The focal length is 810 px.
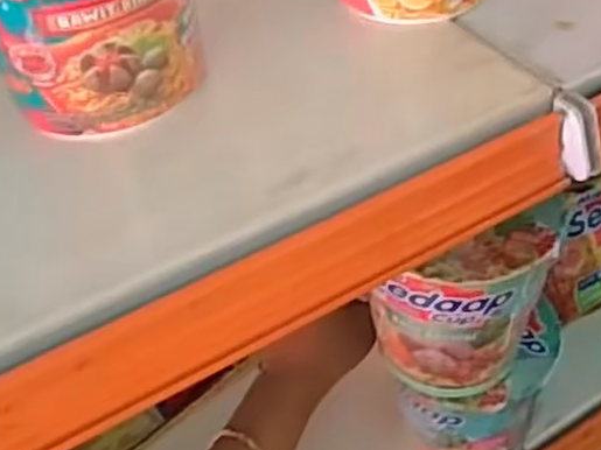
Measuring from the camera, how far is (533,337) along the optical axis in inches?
18.71

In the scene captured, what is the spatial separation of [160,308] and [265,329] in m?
0.040

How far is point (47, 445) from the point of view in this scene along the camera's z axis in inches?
11.37

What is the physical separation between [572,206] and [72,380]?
0.408 metres

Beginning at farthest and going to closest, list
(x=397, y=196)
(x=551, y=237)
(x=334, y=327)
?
(x=334, y=327) → (x=551, y=237) → (x=397, y=196)

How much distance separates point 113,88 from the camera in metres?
0.329

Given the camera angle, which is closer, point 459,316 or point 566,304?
point 459,316

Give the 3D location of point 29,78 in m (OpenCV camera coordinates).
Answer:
(-0.106, -0.058, 0.327)

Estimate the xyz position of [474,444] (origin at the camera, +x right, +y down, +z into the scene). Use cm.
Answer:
(10.7, 13.3, 49.7)

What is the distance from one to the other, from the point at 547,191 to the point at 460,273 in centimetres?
5.7

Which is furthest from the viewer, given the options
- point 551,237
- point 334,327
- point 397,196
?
point 334,327

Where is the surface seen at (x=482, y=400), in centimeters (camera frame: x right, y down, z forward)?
(10.2, 9.7, 45.1)

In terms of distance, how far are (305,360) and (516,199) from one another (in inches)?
7.84

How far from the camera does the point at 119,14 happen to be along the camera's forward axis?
1.011 ft

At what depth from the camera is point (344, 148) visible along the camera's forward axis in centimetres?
32.4

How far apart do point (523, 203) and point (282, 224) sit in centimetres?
10.8

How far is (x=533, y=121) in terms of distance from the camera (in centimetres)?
33.0

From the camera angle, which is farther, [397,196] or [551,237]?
[551,237]

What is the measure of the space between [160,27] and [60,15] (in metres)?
0.040

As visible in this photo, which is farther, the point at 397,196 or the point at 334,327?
the point at 334,327

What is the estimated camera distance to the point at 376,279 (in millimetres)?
321

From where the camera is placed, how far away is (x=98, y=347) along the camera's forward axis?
0.921 ft

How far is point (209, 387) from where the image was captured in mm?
599
